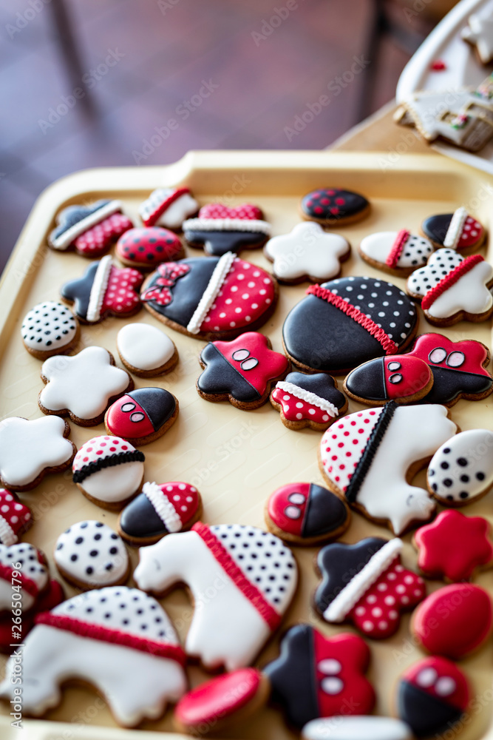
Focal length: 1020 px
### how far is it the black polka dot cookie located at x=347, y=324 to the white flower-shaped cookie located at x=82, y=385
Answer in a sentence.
A straight line from the black polka dot cookie located at x=347, y=324 to the white flower-shaped cookie located at x=82, y=385 would be 16.5 centimeters long.

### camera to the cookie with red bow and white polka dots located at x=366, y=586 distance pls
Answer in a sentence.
The z-distance from the camera to the cookie with red bow and white polka dots located at x=366, y=586 is 52.9 centimeters.

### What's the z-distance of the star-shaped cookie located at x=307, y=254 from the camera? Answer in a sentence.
The distance from the camera to the star-shaped cookie located at x=307, y=254 is 66.5 centimeters.

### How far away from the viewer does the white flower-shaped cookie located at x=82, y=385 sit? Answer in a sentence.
The estimated depth of the white flower-shaped cookie located at x=82, y=385 from the camera is 61.7 centimeters.

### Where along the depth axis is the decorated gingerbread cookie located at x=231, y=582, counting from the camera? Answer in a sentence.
From where the picture was taken, the decorated gingerbread cookie located at x=231, y=582 is about 53.4 centimeters away.

